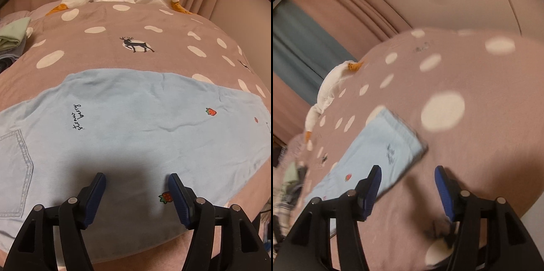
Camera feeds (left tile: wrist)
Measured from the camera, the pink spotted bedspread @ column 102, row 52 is two hundred sixteen millimetres away.
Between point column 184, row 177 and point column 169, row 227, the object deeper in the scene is point column 184, row 177.
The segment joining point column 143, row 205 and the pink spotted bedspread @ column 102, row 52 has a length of two hundred sixty-eight millimetres.
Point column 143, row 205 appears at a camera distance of one hundred one millimetres.
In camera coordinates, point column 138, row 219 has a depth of ninety-four millimetres.
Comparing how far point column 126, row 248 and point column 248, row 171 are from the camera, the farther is point column 248, row 171.
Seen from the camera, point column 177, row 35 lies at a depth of three hundred thirty-four millimetres.
